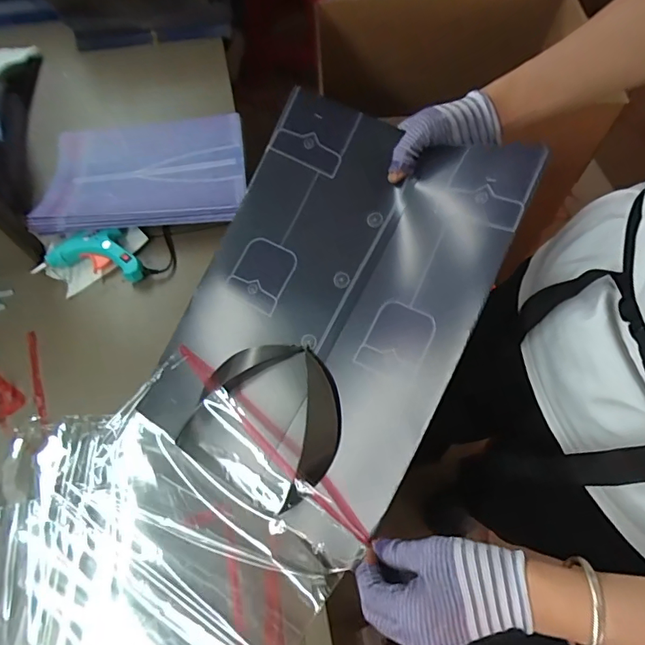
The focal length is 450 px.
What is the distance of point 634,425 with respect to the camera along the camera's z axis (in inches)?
12.62

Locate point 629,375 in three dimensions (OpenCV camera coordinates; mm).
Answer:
(220, 38, 323)

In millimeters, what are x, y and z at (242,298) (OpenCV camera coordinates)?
(-84, -26, 473)

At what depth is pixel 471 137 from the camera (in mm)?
410

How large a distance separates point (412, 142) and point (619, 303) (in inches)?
8.80

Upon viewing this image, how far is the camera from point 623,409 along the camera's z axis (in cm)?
32.6

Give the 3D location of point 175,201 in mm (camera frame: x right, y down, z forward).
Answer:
(-207, -171, 636)

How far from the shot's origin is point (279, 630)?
42.9 centimetres

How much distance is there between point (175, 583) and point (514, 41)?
145.3 cm

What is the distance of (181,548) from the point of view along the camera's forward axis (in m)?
0.461

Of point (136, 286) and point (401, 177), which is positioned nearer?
point (401, 177)

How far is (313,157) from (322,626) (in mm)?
462

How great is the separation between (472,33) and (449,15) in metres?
0.099

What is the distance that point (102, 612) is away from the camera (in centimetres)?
44.0

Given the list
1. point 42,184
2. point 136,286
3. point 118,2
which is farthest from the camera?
point 118,2

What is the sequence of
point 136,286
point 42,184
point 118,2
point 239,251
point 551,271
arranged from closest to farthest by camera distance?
point 551,271 → point 239,251 → point 136,286 → point 42,184 → point 118,2

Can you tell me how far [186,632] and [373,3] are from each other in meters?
1.291

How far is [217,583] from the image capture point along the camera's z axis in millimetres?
452

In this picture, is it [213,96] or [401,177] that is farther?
[213,96]

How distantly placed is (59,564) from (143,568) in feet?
0.297

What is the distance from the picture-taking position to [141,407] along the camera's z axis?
1.601 feet

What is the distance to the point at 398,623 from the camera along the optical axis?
325 mm

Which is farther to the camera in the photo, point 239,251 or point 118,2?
point 118,2
